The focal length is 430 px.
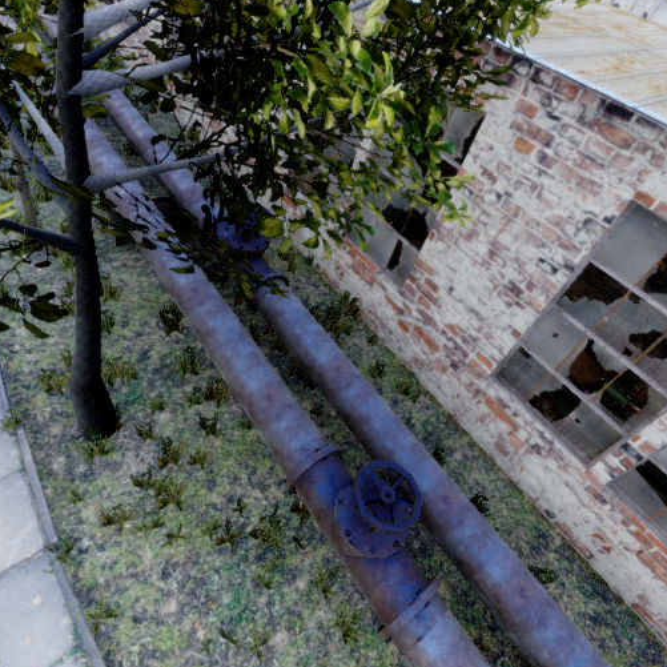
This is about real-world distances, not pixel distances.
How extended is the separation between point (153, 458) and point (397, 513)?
3186 millimetres

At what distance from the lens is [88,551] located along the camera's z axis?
481 centimetres

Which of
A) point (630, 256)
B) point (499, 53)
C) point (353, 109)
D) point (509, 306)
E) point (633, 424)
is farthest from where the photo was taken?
point (630, 256)

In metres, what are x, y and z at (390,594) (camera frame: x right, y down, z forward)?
(0.54, 2.38, 4.08)

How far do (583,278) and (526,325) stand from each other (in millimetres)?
7681

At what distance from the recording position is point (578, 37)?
547 cm

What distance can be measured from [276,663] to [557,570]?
12.7 ft

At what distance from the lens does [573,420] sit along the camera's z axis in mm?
6782

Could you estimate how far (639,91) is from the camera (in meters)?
4.22

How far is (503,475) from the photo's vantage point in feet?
22.1

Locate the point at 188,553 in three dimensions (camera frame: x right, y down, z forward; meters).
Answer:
(-1.61, 2.43, 5.02)

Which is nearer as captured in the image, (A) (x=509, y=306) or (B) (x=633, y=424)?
(A) (x=509, y=306)

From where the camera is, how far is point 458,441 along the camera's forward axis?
6977 mm

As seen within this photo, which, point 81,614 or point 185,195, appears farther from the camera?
point 185,195

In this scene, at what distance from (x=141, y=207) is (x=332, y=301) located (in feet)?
12.3

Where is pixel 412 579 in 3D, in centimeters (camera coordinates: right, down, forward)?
(75, 230, 416)

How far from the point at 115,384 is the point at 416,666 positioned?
492 centimetres

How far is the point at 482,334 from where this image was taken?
6279mm

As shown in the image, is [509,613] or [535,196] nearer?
[509,613]

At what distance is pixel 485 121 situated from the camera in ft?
17.0

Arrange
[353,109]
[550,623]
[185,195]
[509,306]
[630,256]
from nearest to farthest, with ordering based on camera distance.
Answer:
1. [353,109]
2. [550,623]
3. [509,306]
4. [185,195]
5. [630,256]

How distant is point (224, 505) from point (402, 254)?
6.87m

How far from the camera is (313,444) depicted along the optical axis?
4.84 metres
